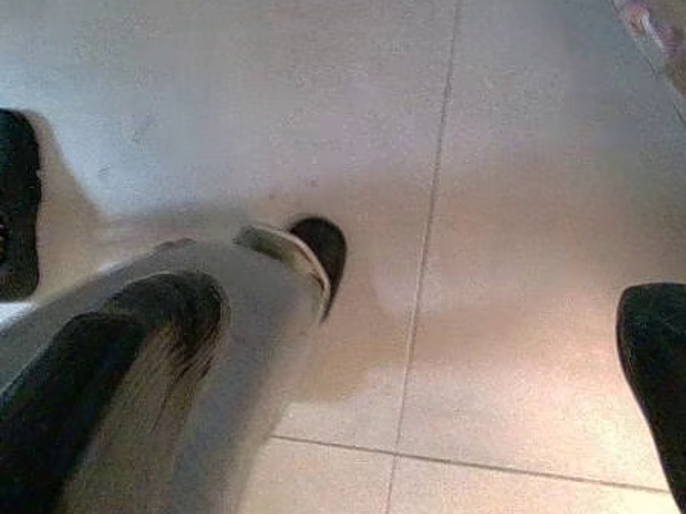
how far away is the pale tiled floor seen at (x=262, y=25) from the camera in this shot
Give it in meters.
Approximately 0.612 meters

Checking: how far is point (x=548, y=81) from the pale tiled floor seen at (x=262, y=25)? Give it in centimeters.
Approximately 28.8 centimeters

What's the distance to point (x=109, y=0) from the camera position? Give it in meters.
Approximately 0.620 meters

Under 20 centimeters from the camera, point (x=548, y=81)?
Nope

